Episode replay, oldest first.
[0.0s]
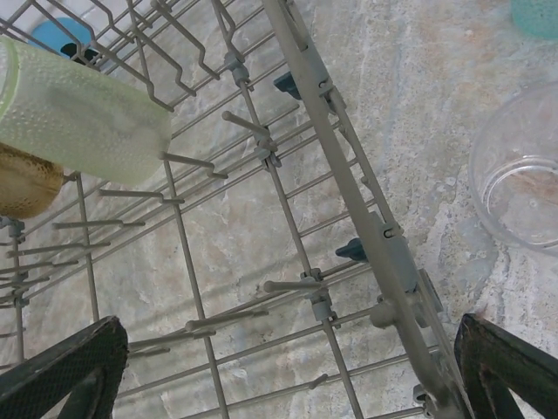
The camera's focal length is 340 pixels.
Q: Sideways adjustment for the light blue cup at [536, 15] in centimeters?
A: Right: 14.5 centimetres
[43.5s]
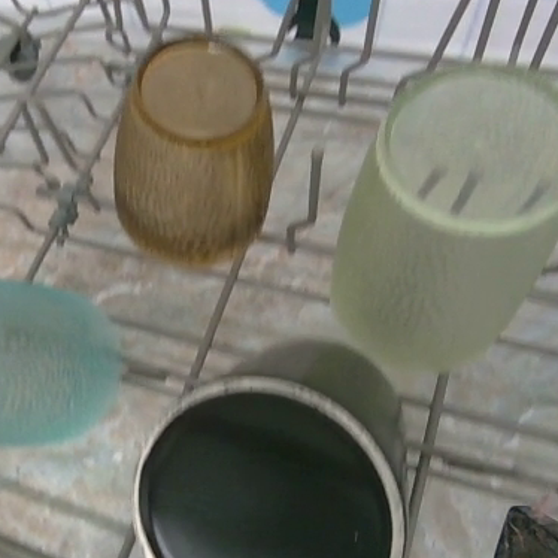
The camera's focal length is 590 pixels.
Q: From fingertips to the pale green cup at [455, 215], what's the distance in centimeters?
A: 11.7 centimetres
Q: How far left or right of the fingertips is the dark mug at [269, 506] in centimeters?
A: Right: 1.7 centimetres
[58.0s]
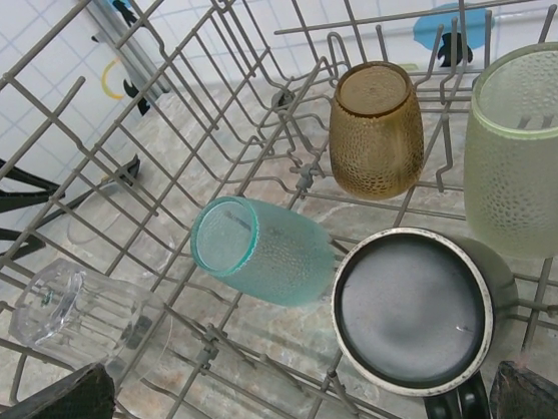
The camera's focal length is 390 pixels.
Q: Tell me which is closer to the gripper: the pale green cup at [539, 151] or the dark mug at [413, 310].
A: The dark mug
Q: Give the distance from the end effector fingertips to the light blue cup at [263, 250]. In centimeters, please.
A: 15.8 centimetres
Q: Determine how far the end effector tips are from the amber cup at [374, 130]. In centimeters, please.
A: 19.4 centimetres
